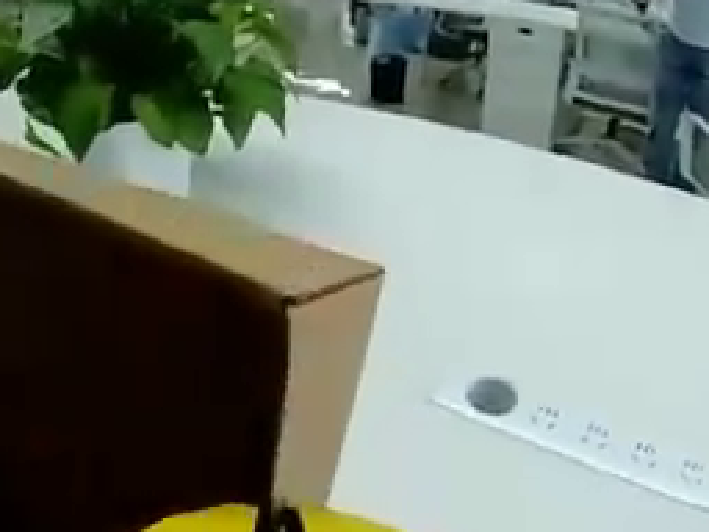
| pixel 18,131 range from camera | 93.3 centimeters. |
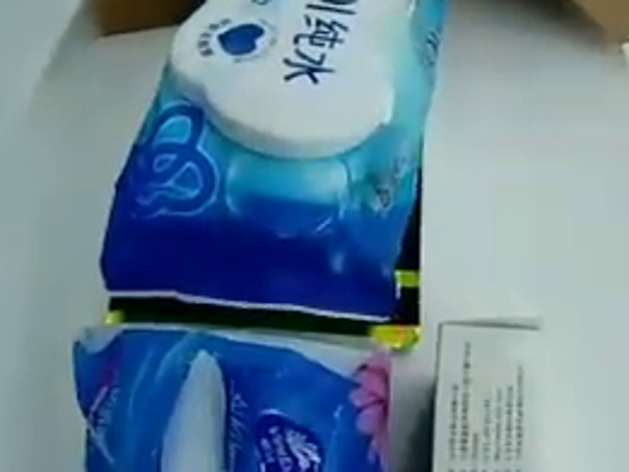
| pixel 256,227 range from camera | 14.1 centimeters. |
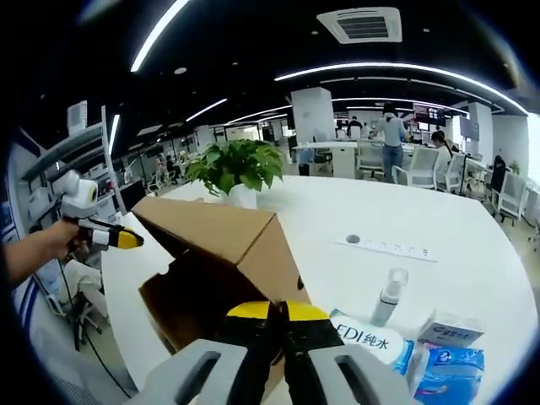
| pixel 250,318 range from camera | 8.1 centimeters. |
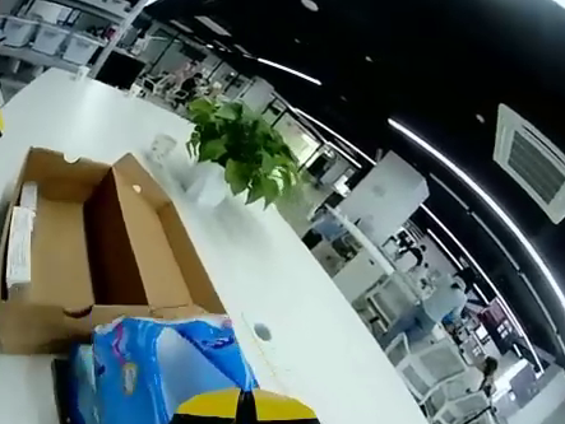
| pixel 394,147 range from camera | 528.1 centimeters. |
